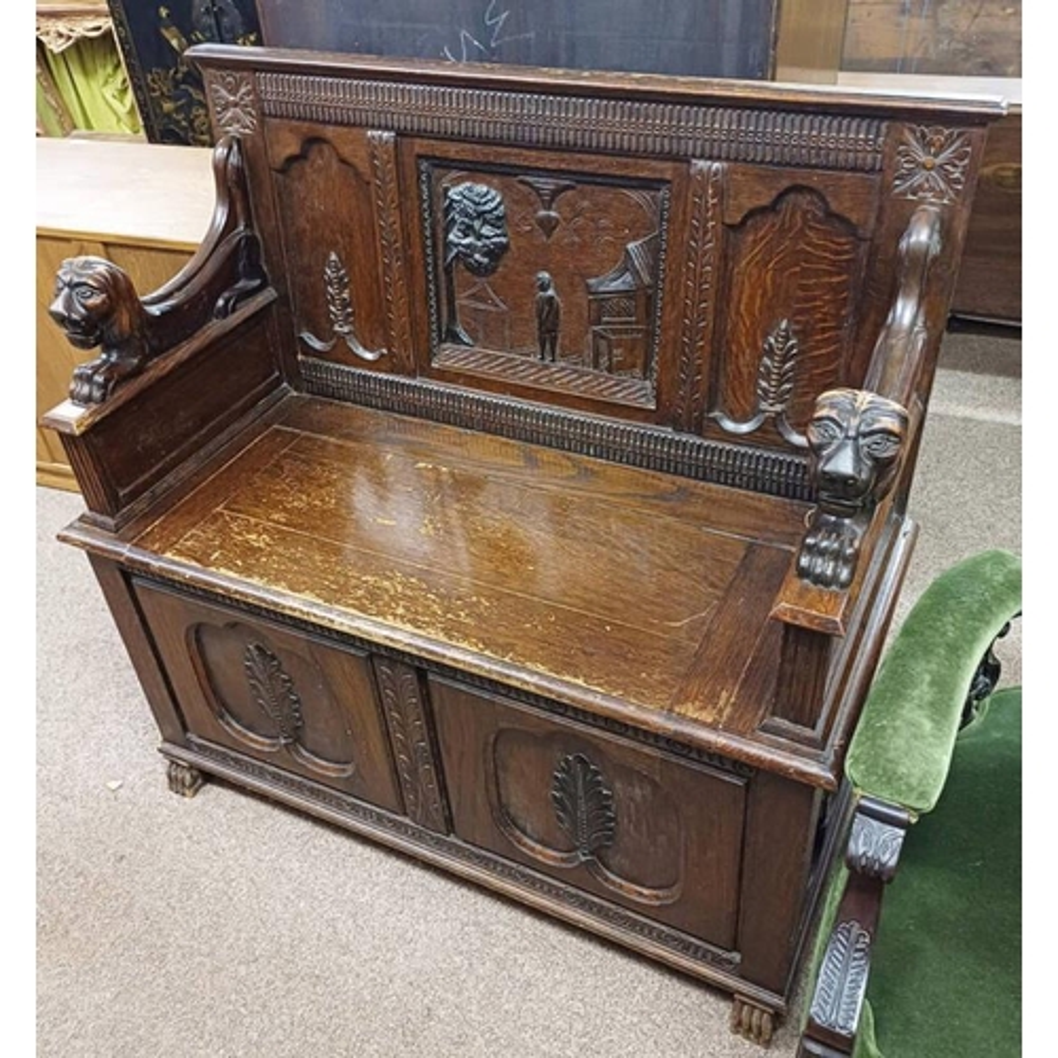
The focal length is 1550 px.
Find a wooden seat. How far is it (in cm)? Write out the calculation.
Location: (530, 470)
Edges: (403, 64), (741, 1029)
Apparent size = √((741 - 403)² + (1029 - 64)²) = 1022 px
Actual size ≈ 127.6 cm
Distance = focal length · actual size / apparent size = 1550 · 127.6 / 1022 = 193.5 cm
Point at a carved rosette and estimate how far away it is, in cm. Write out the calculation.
Location: (932, 163)
Edges: (908, 197), (955, 130)
Apparent size = √((955 - 908)² + (197 - 130)²) = 82 px
Actual size ≈ 9.1 cm
Distance = focal length · actual size / apparent size = 1550 · 9.1 / 82 = 172.0 cm
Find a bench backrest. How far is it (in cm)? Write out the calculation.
Location: (593, 244)
Edges: (257, 212), (949, 282)
Apparent size = √((949 - 257)² + (282 - 212)²) = 696 px
Actual size ≈ 87.3 cm
Distance = focal length · actual size / apparent size = 1550 · 87.3 / 696 = 194.4 cm
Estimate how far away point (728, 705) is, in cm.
170.8
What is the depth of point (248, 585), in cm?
190.4
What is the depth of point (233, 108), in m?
2.07
